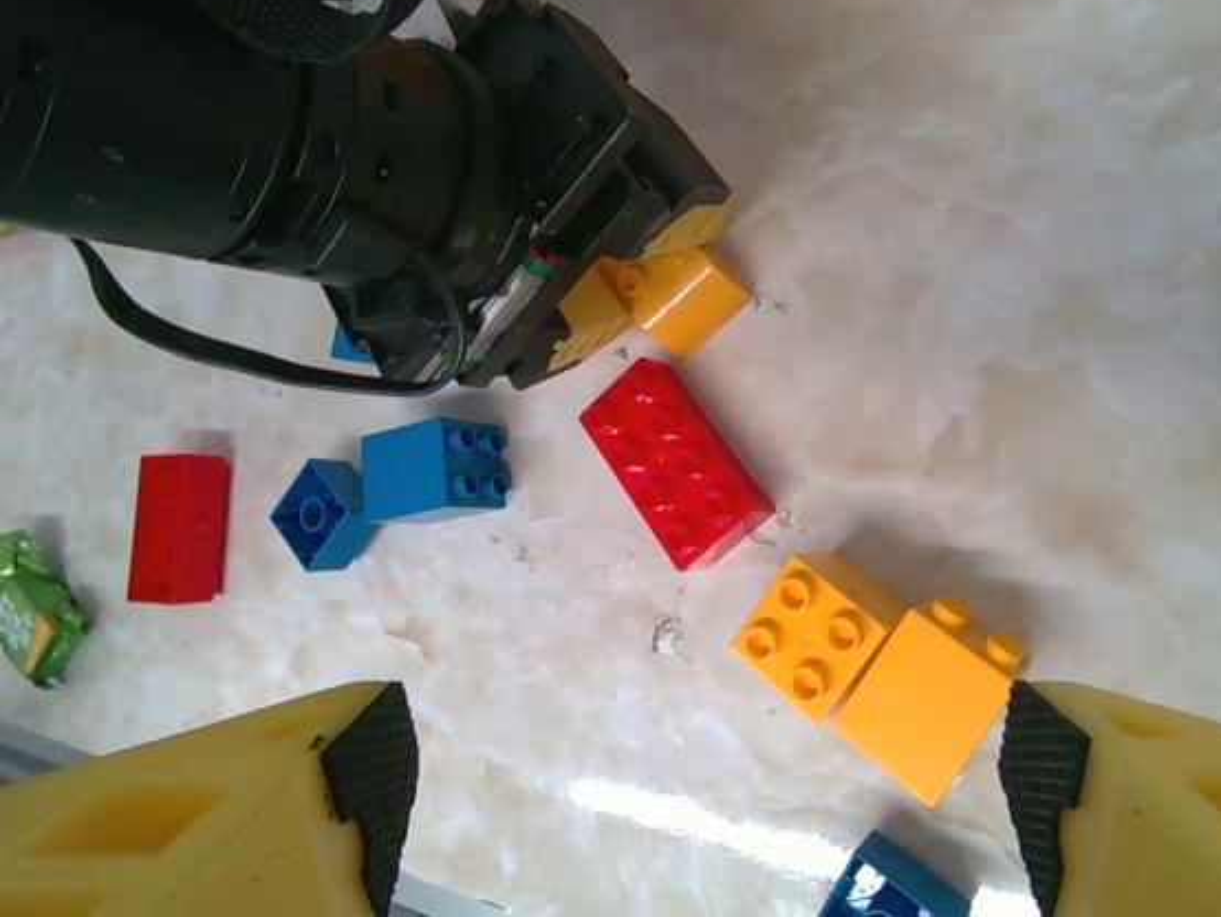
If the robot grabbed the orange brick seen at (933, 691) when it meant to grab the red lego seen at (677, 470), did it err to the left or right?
right
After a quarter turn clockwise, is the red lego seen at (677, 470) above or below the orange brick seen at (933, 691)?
above
